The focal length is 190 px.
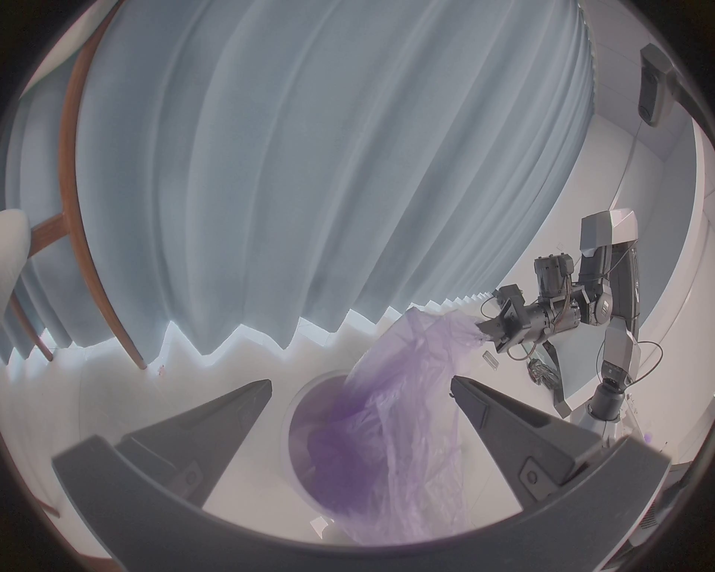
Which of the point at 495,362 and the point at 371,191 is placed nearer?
the point at 371,191

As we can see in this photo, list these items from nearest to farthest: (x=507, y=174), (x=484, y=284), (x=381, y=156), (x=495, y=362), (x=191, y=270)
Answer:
(x=191, y=270) → (x=381, y=156) → (x=507, y=174) → (x=495, y=362) → (x=484, y=284)

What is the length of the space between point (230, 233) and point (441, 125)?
45.2 cm

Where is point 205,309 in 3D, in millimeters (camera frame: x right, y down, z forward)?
(-304, 46, 322)

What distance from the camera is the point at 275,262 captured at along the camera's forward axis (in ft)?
1.138

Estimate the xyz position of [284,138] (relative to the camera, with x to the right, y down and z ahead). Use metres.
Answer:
(-0.114, -0.231, 0.244)

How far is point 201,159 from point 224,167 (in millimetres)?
44

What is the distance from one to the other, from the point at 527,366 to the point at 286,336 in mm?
1600

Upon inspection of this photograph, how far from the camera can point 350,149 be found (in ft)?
0.795

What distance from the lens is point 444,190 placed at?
474 mm

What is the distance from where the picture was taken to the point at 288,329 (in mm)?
449

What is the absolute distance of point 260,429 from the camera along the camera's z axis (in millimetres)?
343

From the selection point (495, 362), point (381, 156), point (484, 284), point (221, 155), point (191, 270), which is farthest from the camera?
point (484, 284)

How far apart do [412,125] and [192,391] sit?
29.60 inches

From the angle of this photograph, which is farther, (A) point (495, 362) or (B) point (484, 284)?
(B) point (484, 284)

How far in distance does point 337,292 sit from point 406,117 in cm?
43.6

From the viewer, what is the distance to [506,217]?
0.862 m

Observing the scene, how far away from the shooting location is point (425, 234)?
0.545 metres

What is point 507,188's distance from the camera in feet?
2.185

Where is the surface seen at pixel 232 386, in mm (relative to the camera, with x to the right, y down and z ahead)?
(-313, 250, 396)

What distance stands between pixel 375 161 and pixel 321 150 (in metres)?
0.146

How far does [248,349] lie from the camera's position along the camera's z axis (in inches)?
19.35

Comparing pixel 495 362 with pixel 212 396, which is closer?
pixel 212 396
